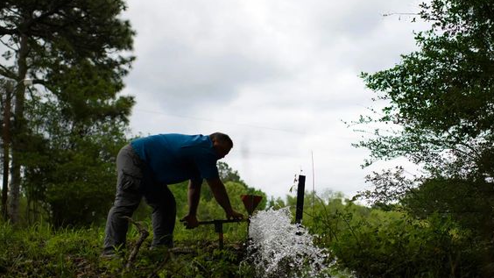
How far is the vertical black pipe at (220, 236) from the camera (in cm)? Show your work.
Opposite edges: (218, 221), (220, 249)
Physical span: about 31.0 cm
Apparent span = sqrt((220 - 218)^2 + (249 - 221)^2) = 28 px
Focal length: about 580 px
Distance from the camera = focal length * physical span / apparent span = 580 * 31.0 / 28 = 642.1 cm
